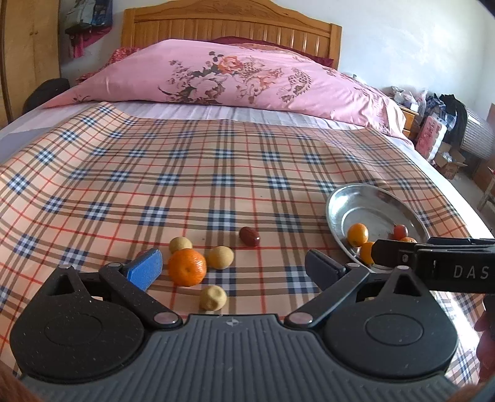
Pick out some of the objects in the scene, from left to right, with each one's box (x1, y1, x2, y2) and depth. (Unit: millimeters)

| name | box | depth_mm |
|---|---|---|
| pink floral blanket | [46, 40, 408, 142] | 787 |
| wooden headboard | [121, 0, 342, 69] | 1523 |
| orange fruit | [168, 248, 207, 287] | 232 |
| round beige longan | [169, 237, 192, 254] | 266 |
| round beige longan | [200, 285, 227, 311] | 214 |
| round beige longan | [206, 246, 234, 270] | 257 |
| dark red date | [239, 226, 260, 247] | 290 |
| round metal bowl | [326, 183, 430, 271] | 375 |
| orange fruit | [347, 223, 368, 247] | 294 |
| orange fruit | [359, 242, 374, 265] | 276 |
| wooden nightstand | [399, 105, 419, 140] | 1653 |

